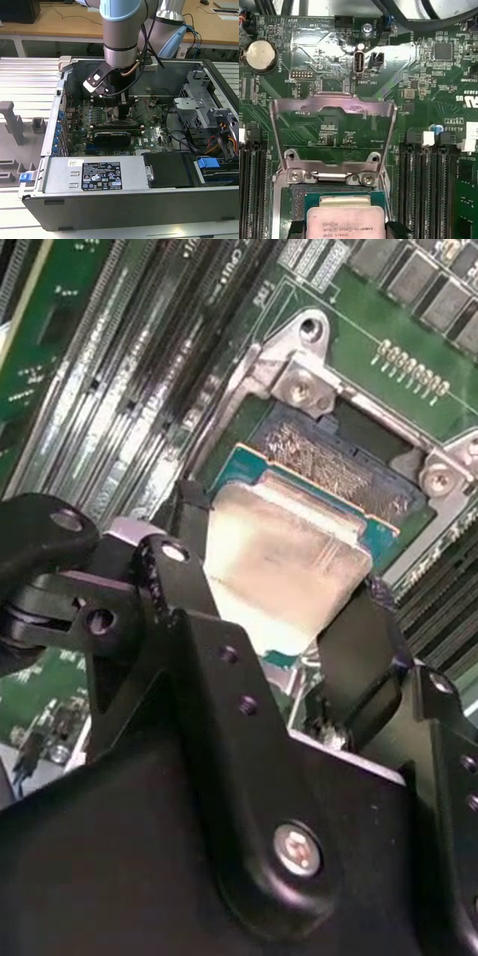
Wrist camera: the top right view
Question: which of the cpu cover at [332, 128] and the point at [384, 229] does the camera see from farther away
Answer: It's the cpu cover at [332, 128].

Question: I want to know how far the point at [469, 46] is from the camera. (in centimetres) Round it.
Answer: The depth is 20 cm.

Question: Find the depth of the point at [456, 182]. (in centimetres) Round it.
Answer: 18 cm or so.

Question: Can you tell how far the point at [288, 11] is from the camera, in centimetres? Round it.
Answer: 20 cm or so.

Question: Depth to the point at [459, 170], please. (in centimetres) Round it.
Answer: I'd estimate 18 cm.

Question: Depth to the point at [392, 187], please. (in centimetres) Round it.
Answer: Estimated at 19 cm.

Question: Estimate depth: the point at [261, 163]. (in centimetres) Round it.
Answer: 18 cm.

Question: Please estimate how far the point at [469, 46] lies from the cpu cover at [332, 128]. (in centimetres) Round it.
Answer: Roughly 11 cm in a straight line.

